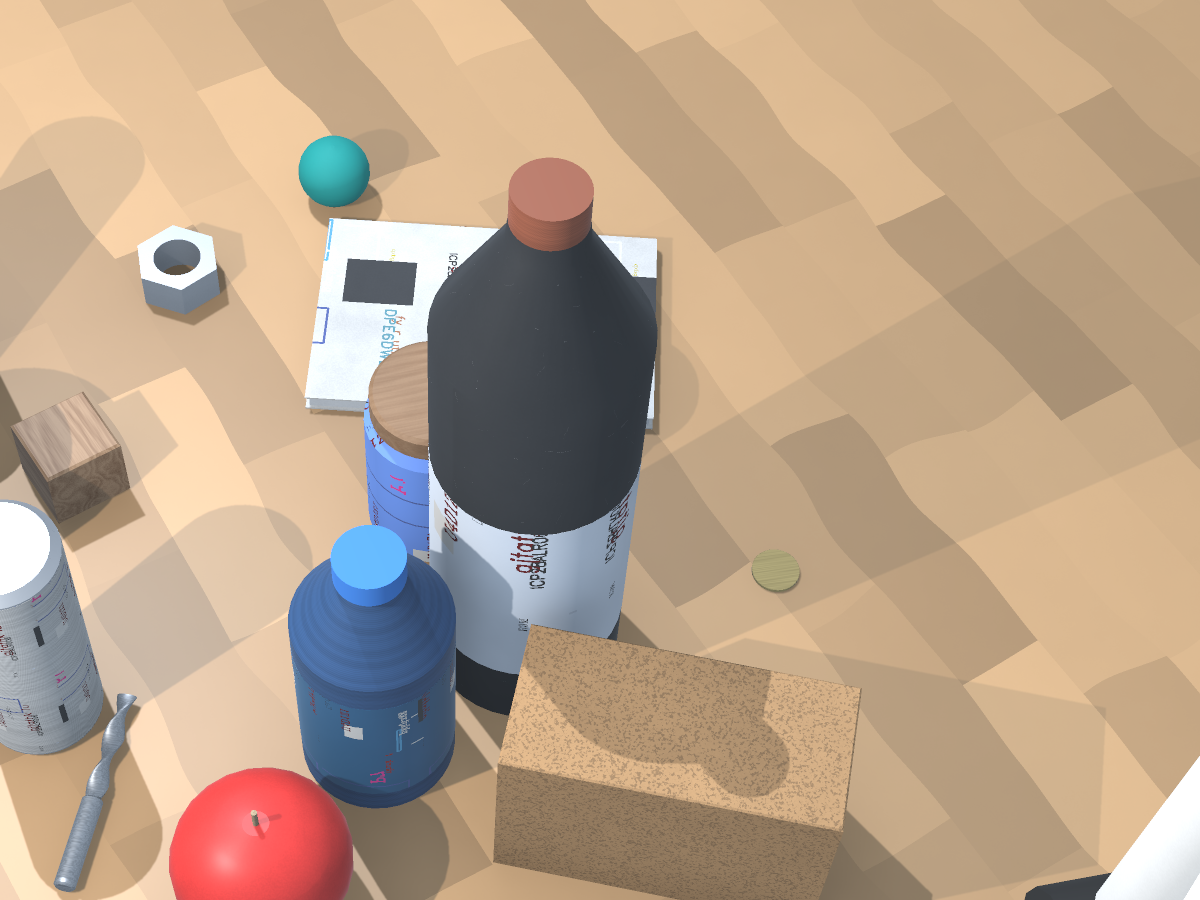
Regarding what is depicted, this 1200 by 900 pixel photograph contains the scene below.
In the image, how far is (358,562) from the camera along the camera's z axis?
0.82 metres

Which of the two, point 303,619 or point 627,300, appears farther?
point 303,619

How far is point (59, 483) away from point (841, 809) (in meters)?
0.40

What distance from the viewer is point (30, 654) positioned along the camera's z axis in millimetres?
857

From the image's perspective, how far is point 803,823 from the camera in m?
0.83

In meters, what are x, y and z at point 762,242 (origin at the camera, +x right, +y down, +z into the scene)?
(0.089, -0.113, 1.131)

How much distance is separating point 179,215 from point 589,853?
17.22 inches

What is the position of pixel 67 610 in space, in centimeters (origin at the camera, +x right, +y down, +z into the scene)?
(-22.1, 6.7, 86.1)

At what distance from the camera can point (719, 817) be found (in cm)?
83.6

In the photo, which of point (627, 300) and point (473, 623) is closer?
point (627, 300)

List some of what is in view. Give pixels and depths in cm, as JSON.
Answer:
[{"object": "coin", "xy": [775, 570], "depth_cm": 100.8}, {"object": "ball", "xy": [334, 171], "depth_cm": 109.7}]

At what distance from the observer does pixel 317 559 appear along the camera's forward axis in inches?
39.29

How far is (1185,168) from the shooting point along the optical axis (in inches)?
46.57

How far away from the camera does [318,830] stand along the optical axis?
849 mm

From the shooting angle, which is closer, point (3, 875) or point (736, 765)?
point (736, 765)

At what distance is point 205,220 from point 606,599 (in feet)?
1.17

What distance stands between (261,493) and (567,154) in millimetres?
277

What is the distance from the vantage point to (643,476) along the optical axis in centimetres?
103.7
